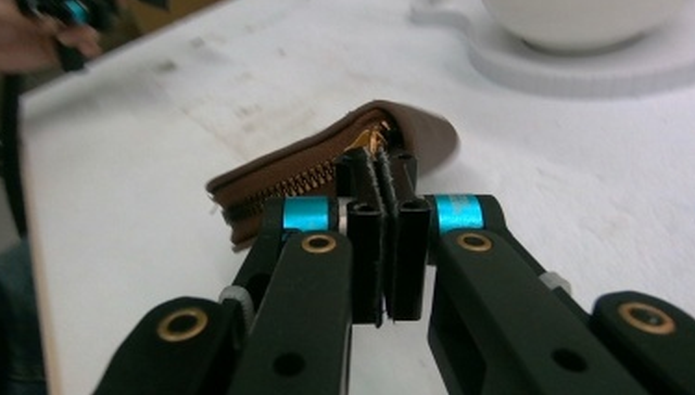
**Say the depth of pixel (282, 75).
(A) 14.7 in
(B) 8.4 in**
A

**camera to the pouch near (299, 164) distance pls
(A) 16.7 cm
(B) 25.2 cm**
A

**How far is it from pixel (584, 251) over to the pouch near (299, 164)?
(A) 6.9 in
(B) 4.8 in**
B

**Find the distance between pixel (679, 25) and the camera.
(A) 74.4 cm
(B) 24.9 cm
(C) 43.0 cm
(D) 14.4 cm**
B

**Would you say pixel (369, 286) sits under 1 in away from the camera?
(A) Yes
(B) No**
B

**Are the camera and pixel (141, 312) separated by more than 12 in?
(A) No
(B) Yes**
A

